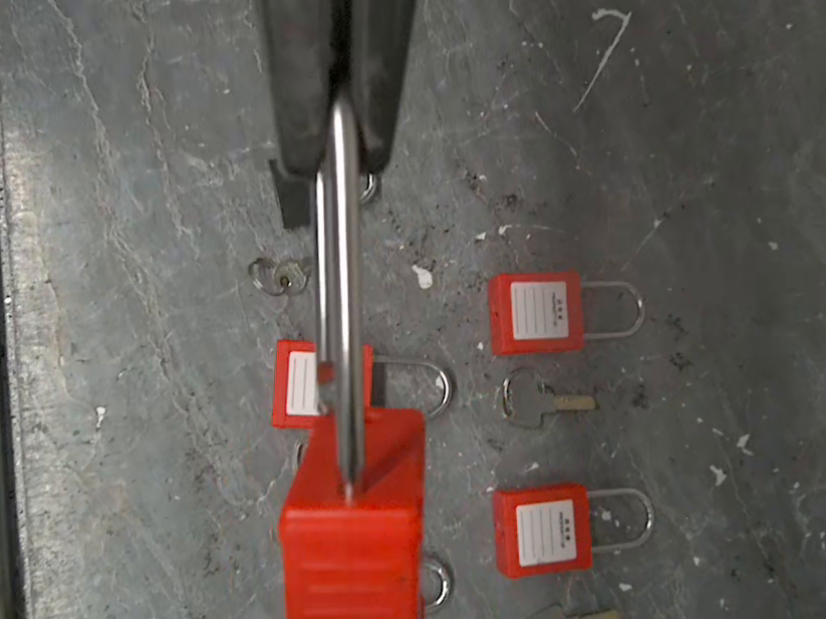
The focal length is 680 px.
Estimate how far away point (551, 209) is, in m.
0.38
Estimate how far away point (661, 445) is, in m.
0.38
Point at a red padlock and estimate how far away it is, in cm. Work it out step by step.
Location: (353, 543)
Edges: (285, 595), (421, 596)
Apparent span = √((421 - 285)² + (596 - 595)²) = 136 px
Real span ≈ 2.0 cm
Distance from the camera = focal length · real span / apparent span = 680 · 2.0 / 136 = 10.0 cm
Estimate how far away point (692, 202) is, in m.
0.40
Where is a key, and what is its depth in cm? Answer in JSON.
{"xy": [528, 400], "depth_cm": 36.1}
